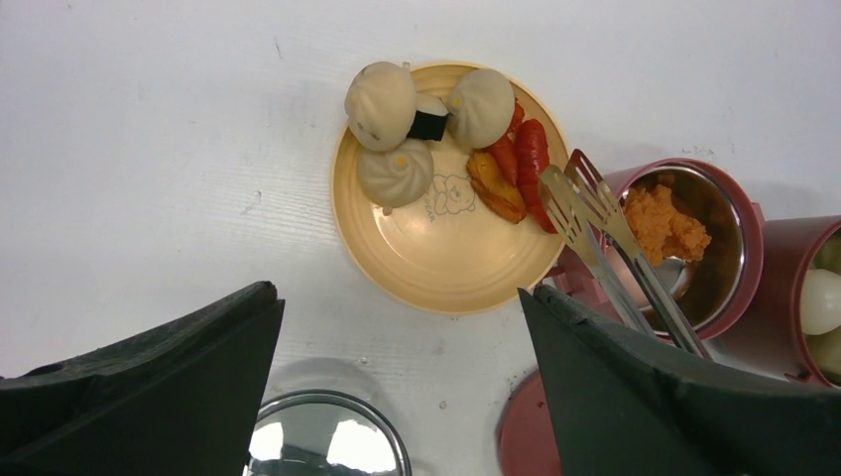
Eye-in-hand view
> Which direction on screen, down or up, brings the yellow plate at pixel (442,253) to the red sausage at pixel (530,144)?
up
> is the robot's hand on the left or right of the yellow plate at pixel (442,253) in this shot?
left
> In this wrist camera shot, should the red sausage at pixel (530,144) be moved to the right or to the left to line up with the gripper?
left
